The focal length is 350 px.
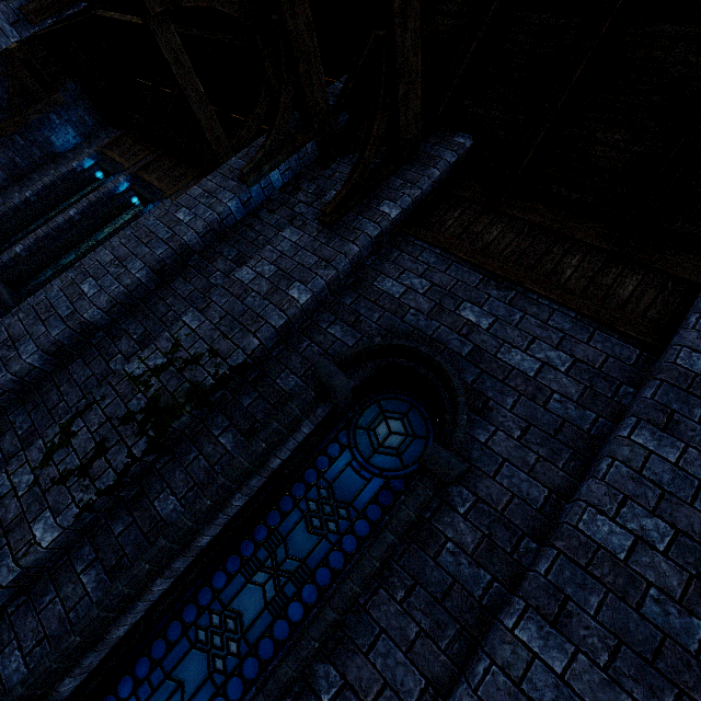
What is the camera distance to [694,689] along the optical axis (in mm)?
1815

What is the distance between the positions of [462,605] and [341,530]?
45.1 inches

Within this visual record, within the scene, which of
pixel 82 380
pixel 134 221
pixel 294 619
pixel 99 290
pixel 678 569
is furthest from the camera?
pixel 134 221

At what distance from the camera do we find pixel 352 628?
7.97ft

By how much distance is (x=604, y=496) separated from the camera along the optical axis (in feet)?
7.55

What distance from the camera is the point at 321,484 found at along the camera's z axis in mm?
3377

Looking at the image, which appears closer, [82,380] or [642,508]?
[642,508]

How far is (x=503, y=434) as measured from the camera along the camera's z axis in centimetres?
288

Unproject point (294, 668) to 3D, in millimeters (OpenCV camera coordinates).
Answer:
(-348, 1963, 2162)

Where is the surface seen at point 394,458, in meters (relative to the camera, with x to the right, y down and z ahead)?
(0.43, 1.04, 3.38)

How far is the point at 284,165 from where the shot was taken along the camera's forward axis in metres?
5.02

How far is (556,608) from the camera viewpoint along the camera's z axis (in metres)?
2.07

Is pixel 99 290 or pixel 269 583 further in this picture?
pixel 99 290

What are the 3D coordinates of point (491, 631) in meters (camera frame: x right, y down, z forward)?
(0.89, 1.79, 2.23)

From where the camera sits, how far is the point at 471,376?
10.4 feet

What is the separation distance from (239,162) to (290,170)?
30.1 inches

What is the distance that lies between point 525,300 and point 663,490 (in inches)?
73.3

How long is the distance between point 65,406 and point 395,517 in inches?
148

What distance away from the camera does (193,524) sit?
2.79m

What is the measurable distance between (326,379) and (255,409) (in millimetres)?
843

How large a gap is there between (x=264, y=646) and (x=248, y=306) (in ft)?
9.89

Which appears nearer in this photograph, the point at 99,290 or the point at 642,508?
the point at 642,508

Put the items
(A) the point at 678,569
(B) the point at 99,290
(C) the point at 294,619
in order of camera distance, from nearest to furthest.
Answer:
(A) the point at 678,569, (C) the point at 294,619, (B) the point at 99,290
